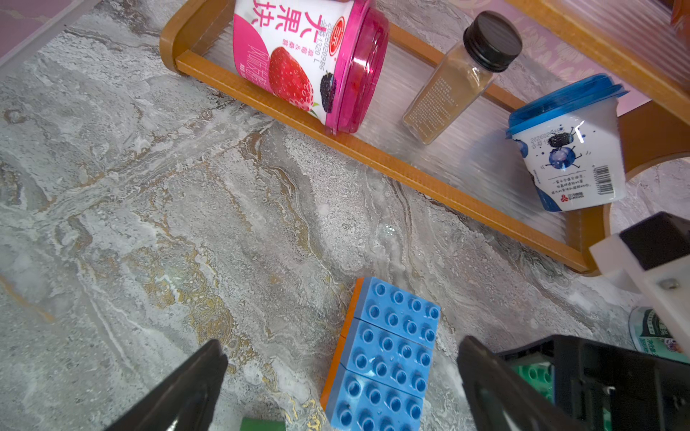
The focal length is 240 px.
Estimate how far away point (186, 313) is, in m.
0.18
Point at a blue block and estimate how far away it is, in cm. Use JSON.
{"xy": [389, 307], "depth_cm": 18.7}
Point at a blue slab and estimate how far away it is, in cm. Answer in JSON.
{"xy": [379, 355], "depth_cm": 17.6}
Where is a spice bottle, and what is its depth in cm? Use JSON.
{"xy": [490, 47], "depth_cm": 17.4}
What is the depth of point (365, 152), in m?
0.24
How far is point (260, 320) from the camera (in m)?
0.20
